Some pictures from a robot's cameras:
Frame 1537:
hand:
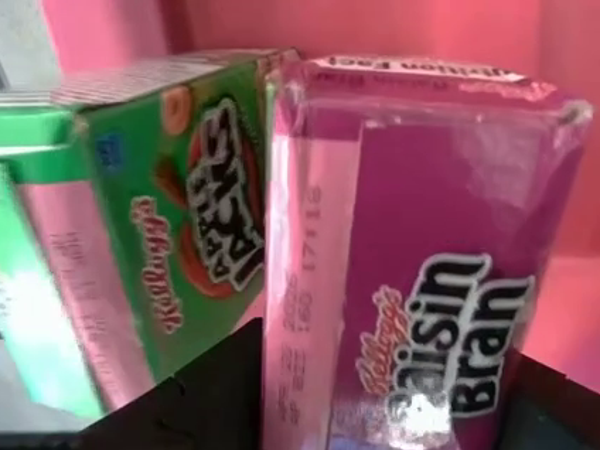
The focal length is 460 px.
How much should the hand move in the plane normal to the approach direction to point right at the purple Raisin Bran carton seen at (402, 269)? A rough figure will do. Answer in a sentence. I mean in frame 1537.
Jog 3mm right and 31mm up.
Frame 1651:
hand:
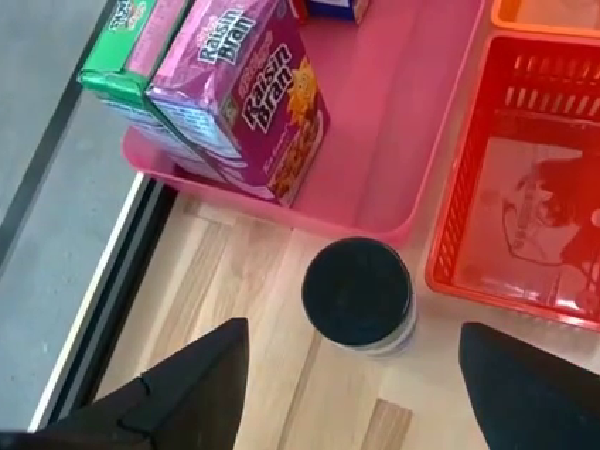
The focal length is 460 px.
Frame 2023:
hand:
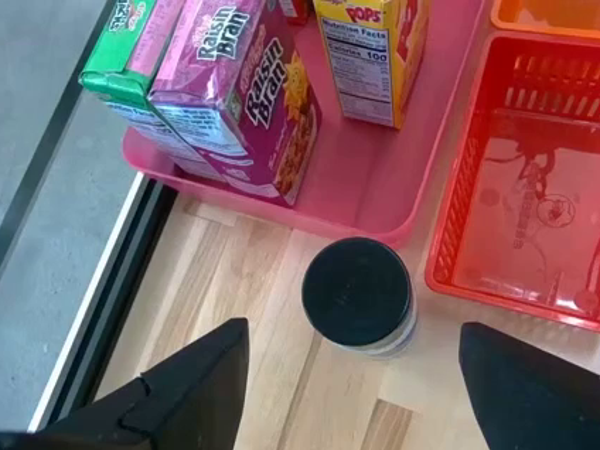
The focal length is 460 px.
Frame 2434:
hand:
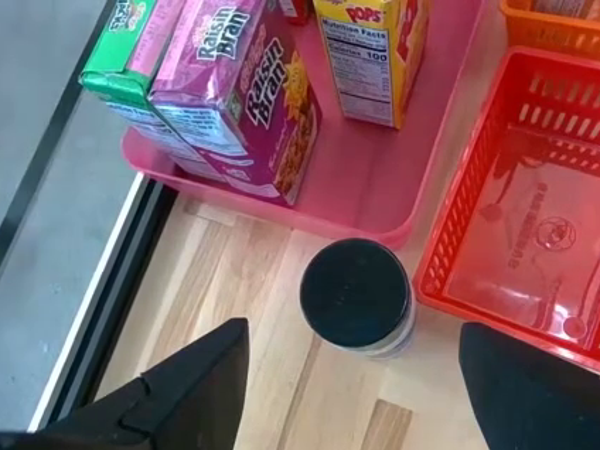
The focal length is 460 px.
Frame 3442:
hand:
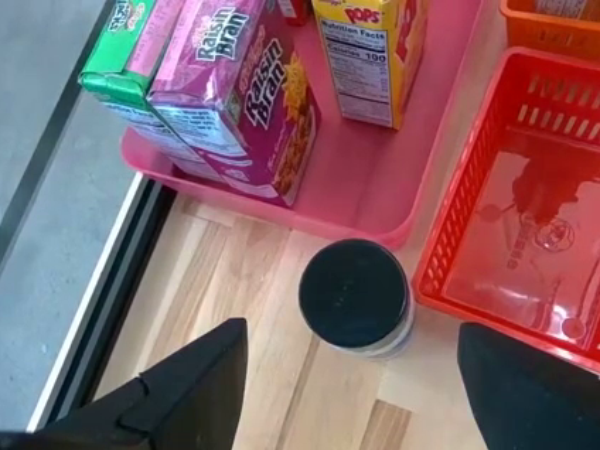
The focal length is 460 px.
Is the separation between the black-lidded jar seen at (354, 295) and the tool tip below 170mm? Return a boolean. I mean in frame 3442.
True
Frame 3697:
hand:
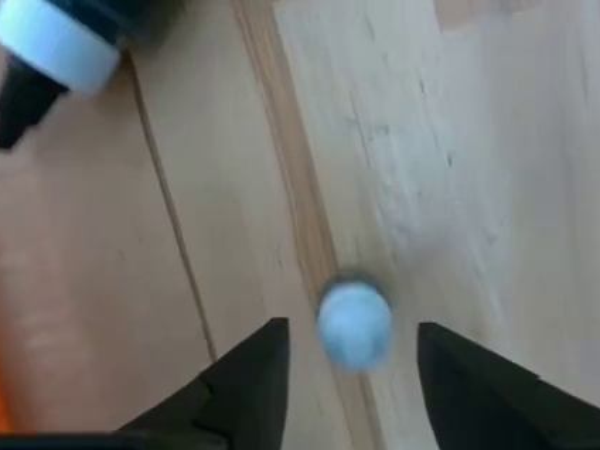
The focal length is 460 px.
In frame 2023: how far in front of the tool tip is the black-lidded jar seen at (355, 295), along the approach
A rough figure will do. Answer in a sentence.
I'd say 70mm.
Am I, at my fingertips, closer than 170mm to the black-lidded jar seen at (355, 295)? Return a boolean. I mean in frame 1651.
True
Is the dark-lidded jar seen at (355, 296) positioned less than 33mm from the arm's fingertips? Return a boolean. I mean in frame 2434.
False
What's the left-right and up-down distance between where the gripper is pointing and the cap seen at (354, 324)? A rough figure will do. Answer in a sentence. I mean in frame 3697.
Move the gripper 2mm left and 12mm up.
